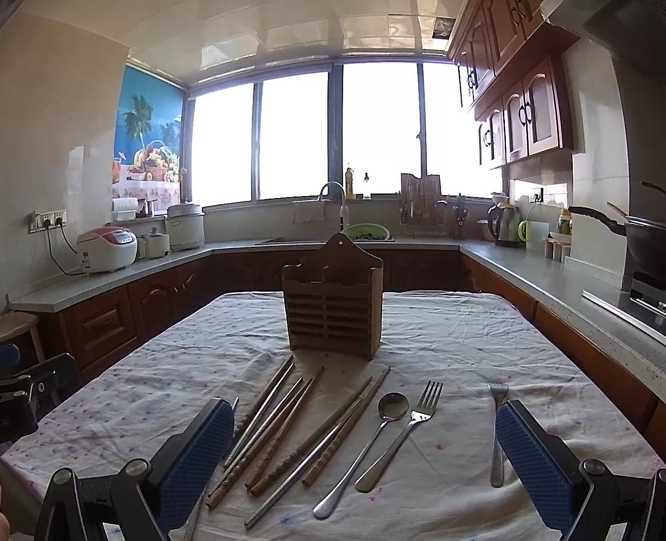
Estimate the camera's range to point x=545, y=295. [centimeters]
59.1 cm

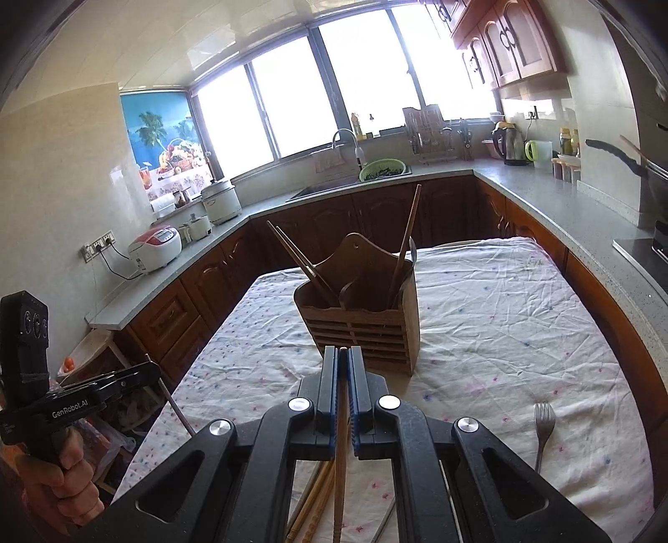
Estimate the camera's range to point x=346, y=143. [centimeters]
171.5 cm

